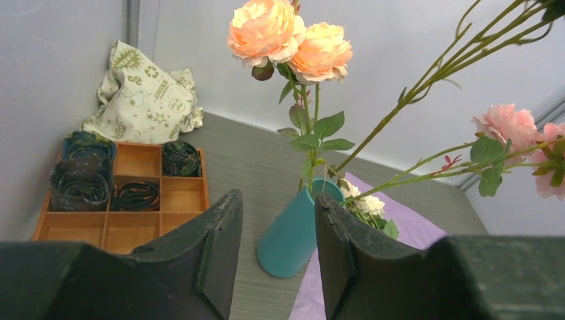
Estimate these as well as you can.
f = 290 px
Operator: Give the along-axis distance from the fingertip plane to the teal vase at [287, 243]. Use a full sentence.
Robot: Looking down the gripper's axis, the fingertips are behind the teal vase at [287, 243] by 12.6 cm.
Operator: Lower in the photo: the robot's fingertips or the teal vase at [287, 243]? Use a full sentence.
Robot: In the photo, the teal vase at [287, 243] appears lower than the robot's fingertips.
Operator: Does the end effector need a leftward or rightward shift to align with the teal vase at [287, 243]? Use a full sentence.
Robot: Relative to the end effector, the teal vase at [287, 243] falls on the right.
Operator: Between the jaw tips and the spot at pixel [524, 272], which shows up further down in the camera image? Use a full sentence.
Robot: The spot at pixel [524, 272] is further down in the camera image.
